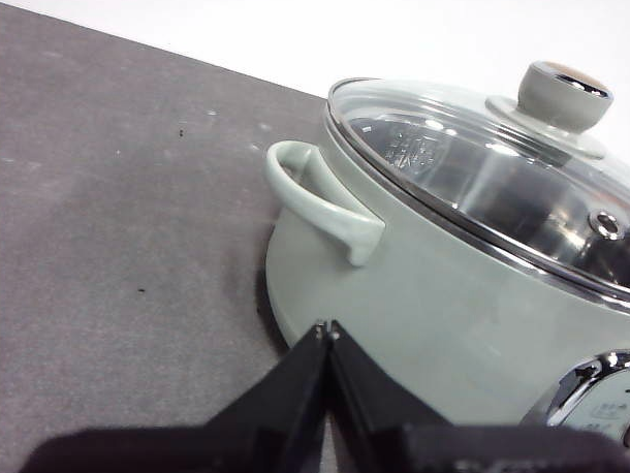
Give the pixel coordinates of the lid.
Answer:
(484, 188)

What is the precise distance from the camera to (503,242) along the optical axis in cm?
16.8

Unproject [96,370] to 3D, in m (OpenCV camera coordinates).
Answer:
(-0.106, 0.065, 0.230)

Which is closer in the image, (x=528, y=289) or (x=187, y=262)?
(x=528, y=289)

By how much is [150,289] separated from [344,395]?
22.0 centimetres

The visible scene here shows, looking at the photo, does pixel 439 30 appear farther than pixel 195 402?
Yes

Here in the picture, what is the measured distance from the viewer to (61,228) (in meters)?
0.304

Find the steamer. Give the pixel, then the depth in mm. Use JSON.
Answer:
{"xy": [433, 303], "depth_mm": 185}

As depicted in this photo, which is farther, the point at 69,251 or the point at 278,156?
the point at 69,251

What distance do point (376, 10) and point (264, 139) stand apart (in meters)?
0.325

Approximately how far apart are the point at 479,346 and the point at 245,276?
0.181 meters

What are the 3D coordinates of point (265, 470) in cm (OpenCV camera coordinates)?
(-0.6, 3.0, 6.1)

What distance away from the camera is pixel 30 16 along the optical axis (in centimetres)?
62.1

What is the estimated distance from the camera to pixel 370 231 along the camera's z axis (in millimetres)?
188

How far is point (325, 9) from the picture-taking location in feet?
2.312

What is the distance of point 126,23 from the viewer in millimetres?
678

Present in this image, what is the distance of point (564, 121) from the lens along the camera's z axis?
9.44 inches

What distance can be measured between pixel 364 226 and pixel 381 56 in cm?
63.3

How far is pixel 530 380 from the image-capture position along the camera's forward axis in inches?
7.18
